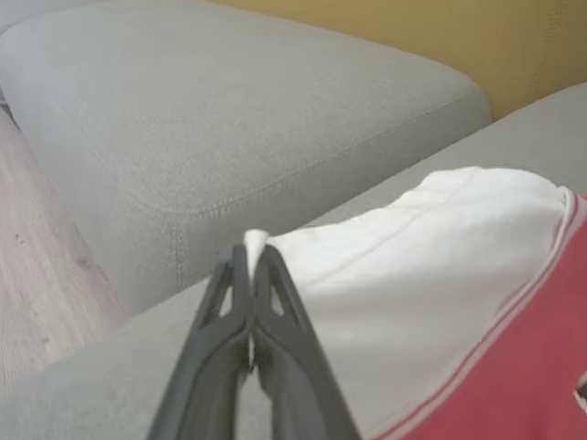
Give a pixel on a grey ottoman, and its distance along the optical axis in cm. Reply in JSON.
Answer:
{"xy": [212, 95], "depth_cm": 58.4}

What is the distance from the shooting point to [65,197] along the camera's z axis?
2.190 feet

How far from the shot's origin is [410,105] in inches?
23.02

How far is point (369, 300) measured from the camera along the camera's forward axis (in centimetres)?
13.6

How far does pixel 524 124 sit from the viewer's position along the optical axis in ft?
1.614

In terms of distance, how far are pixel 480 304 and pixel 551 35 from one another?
0.638 meters

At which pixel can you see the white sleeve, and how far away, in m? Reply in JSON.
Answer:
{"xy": [411, 277], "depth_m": 0.143}

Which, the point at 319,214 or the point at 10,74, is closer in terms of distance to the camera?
the point at 319,214

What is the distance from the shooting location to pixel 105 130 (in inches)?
22.09

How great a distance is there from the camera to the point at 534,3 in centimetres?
63.0

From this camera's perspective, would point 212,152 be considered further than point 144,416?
Yes

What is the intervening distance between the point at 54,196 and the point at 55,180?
16.16 inches

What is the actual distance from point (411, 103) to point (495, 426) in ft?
1.519

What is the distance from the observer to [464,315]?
0.152m

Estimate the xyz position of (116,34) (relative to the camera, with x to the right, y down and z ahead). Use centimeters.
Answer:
(-35.3, -37.3, 85.3)

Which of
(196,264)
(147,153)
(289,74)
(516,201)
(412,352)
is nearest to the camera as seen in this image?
(412,352)

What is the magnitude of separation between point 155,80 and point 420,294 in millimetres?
598

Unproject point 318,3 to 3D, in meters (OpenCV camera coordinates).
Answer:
(0.051, -0.450, 0.928)

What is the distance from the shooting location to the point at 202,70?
651mm
